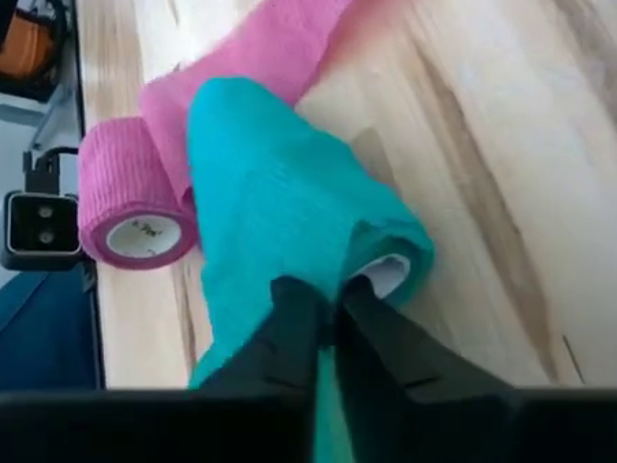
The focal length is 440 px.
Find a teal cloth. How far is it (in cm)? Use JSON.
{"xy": [300, 219], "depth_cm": 10.1}
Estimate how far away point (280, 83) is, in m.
0.161
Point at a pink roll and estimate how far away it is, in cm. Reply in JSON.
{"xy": [139, 235], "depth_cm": 17.3}
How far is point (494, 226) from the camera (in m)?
0.106
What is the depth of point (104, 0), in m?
0.327
